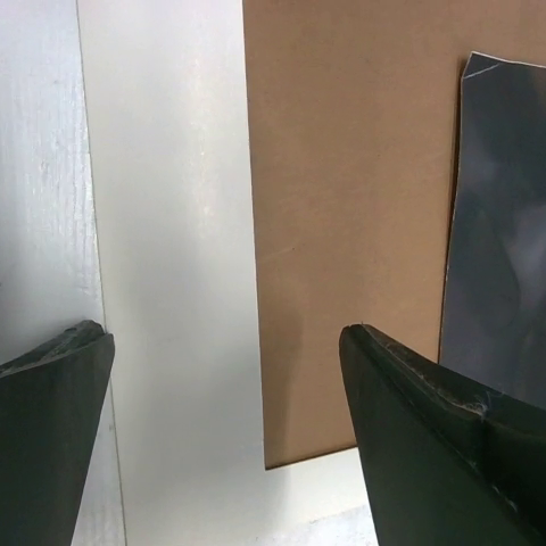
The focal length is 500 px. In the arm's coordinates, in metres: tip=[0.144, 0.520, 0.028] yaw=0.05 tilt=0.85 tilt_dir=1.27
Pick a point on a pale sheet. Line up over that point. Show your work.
Pale sheet: pixel (163, 284)
Where the gripper would land: (205, 323)
Gap right in the picture ≈ -0.013 m
Gap up in the picture ≈ 0.013 m
Picture right, in the arm's axes = (cos(yaw), sin(yaw)) = (cos(0.05), sin(0.05)) = (0.999, 0.050)
Picture up, in the arm's axes = (-sin(yaw), cos(yaw)) = (-0.050, 0.999)
Move = gap right * picture right + gap up * picture up = -0.013 * (0.999, 0.050) + 0.013 * (-0.050, 0.999) = (-0.014, 0.012) m
Target = tip + move = (0.144, 0.520) + (-0.014, 0.012) = (0.130, 0.532) m
Length of the move = sqrt((-0.014)^2 + 0.012^2) = 0.018 m
Lined up already (within 0.02 m)? 0.018 < 0.02, so yes
